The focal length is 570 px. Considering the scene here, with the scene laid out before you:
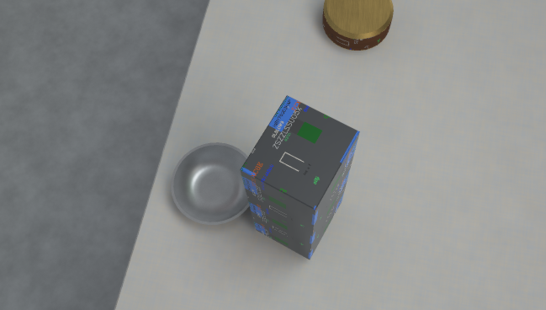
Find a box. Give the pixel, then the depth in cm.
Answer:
(299, 175), 44.6 cm

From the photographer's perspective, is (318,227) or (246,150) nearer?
(318,227)

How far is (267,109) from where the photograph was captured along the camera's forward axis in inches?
27.02

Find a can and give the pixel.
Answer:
(357, 14)

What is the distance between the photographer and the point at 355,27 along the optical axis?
68.3 centimetres

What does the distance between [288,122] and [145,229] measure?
0.845 feet

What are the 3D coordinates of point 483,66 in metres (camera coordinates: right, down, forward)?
(0.257, -0.107, 0.697)

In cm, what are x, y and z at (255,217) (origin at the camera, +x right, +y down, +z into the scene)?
(-1.8, 6.3, 57.7)

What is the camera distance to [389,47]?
71.1 centimetres

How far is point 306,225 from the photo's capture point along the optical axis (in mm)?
492

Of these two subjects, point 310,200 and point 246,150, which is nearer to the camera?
point 310,200

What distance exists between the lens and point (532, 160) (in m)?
0.65

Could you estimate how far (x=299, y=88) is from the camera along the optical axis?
695 millimetres

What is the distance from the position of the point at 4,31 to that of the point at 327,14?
3.736 feet

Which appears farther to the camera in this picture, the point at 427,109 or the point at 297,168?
the point at 427,109

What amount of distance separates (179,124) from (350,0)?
0.26 m

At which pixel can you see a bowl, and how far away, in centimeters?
(210, 184), 65.1 centimeters

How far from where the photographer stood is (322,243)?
2.051ft

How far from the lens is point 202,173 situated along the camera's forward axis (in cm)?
65.6

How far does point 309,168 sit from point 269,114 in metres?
0.24
